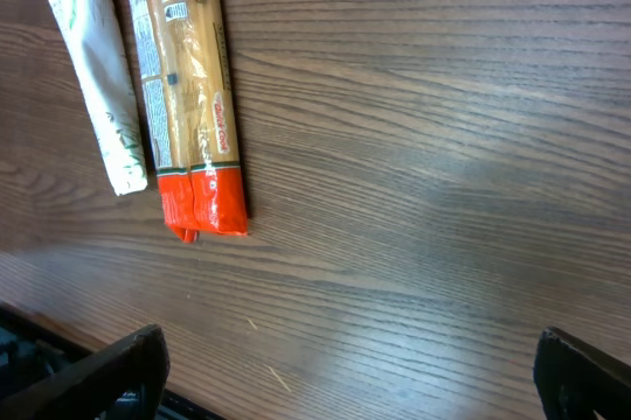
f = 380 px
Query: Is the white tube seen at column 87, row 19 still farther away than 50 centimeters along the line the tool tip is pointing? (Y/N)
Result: N
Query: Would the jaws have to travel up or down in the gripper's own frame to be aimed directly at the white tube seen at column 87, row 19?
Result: up
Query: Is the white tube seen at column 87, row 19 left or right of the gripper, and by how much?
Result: 230 millimeters left
